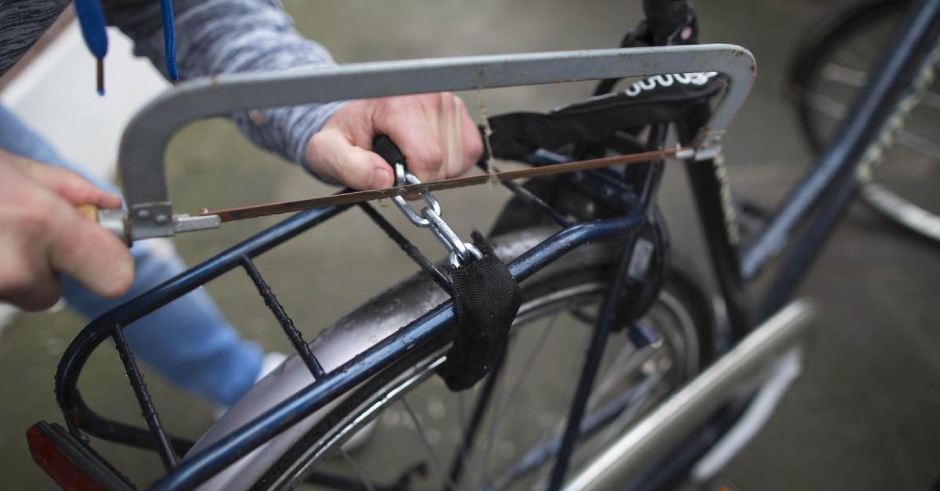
need width of the bicycle chain lock at (468, 281)
(Unit: centimetres) -> ~3.4 cm.
Give the true size of the rusty metal blade at (432, 185) along its longest axis. (Unit: centimetres) -> ~28.8 cm.
